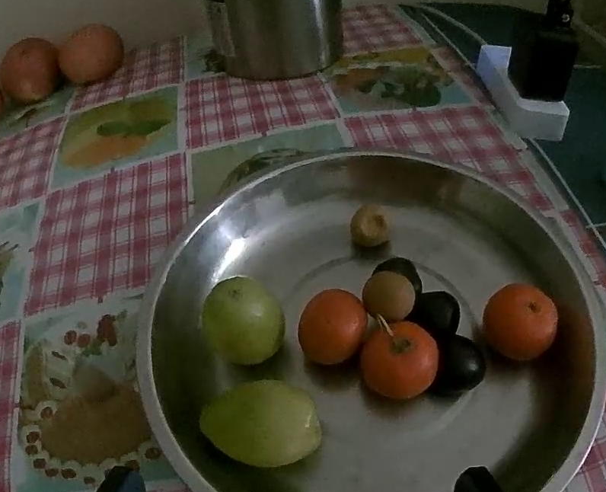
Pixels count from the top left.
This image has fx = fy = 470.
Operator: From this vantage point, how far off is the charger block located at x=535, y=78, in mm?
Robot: about 318 millimetres
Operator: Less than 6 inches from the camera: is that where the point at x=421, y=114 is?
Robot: no
